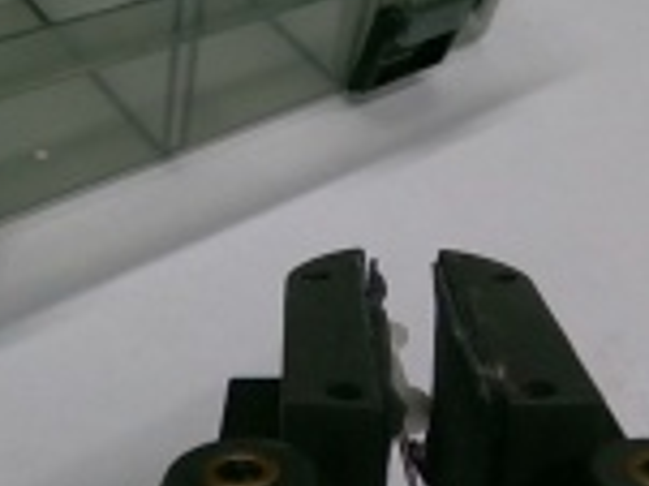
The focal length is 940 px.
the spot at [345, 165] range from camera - 0.206 metres
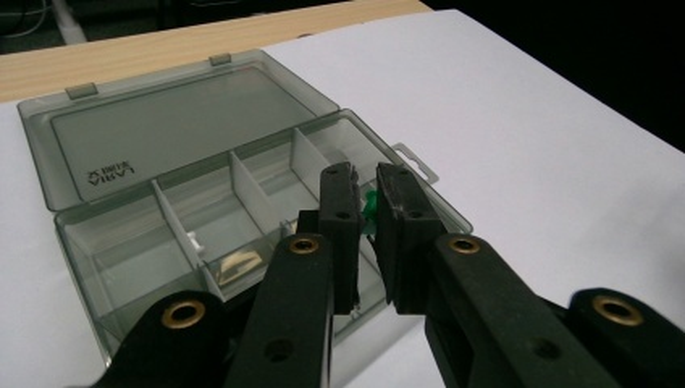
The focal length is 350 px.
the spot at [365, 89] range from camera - 0.350 metres
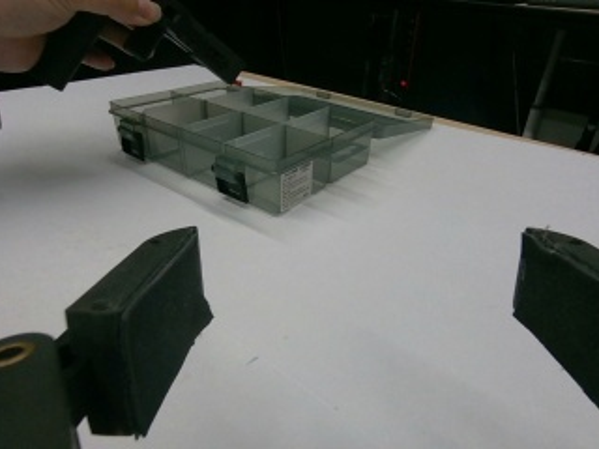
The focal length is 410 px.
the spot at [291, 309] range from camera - 0.205 metres
